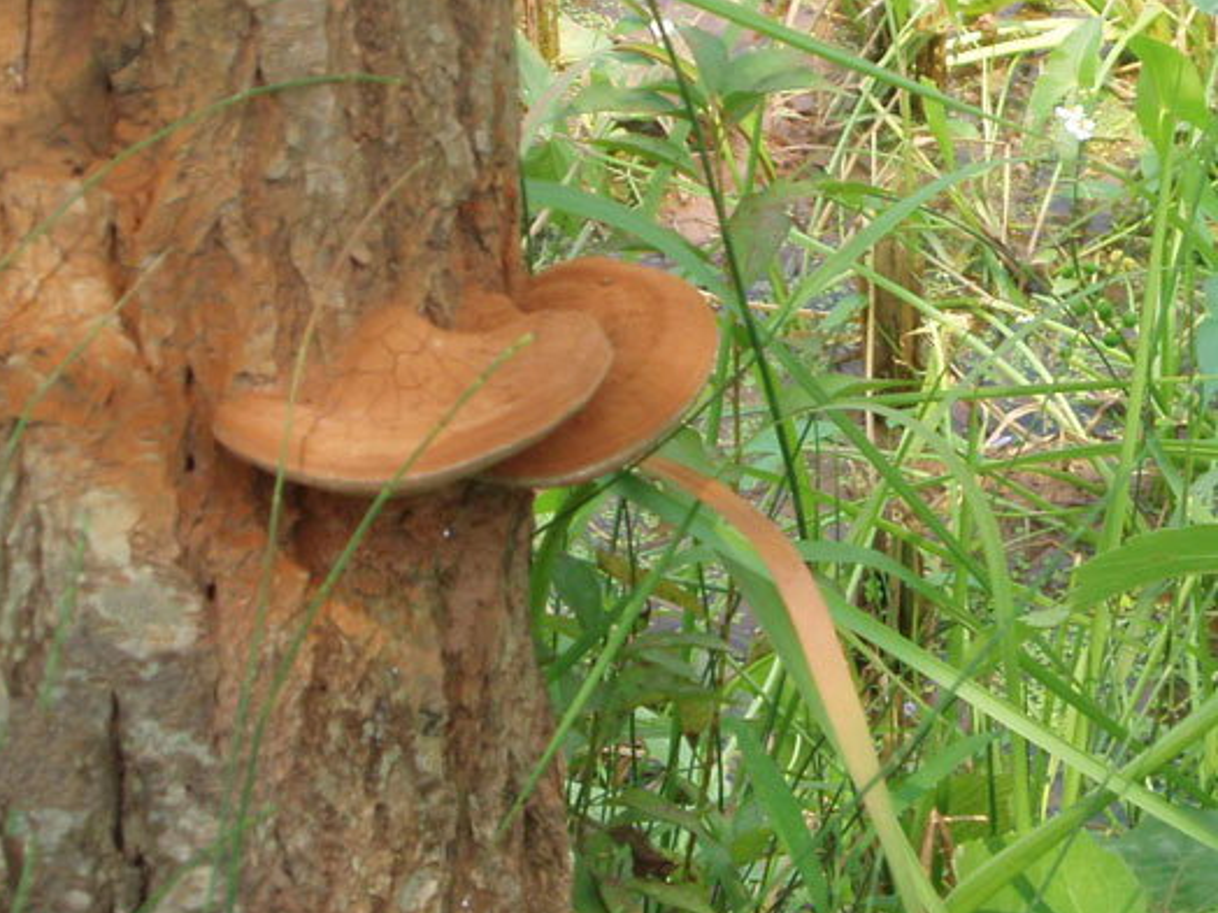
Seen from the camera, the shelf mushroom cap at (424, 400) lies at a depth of 106.1 cm.
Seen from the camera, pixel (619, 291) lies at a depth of 115.5 cm.
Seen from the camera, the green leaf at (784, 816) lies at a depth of 121.8 cm.
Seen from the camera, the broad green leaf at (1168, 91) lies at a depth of 158.7 cm.
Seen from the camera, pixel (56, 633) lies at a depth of 107.2 cm.
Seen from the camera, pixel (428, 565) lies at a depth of 114.5 cm.
